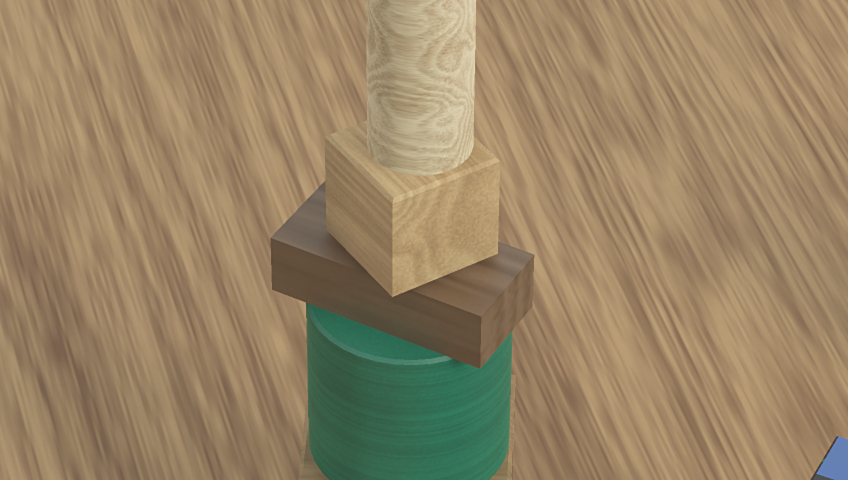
**Question:** what depth is the block at column 410, row 212 at
Answer in centimeters. Leave out the unit.
**Answer:** 88.6

**Question:** Give me the range from the camera to point column 819, row 429. Answer in centimeters. Leave out the unit.
**Answer:** 106.1

**Question:** Order point column 379, row 468 and point column 190, row 168 by distance to the camera: which is closest?
**Answer:** point column 379, row 468

**Question:** Tell me how far into the scene point column 448, row 478 sits, measured from the camera. Answer in centimeters. Leave out the unit.
**Answer:** 94.1

**Question:** Estimate the distance from the camera to point column 555, row 281. Answer in centimeters. Leave out the unit.
**Answer:** 111.6

**Question:** If you stretched a string from the block at column 410, row 212 straight to point column 190, row 168, how long would it be? Answer in centimeters. Leave out the unit.
**Answer:** 28.6

**Question:** What depth does the camera see point column 517, row 353 at? Answer in centimeters. Leave out the unit.
**Answer:** 108.8

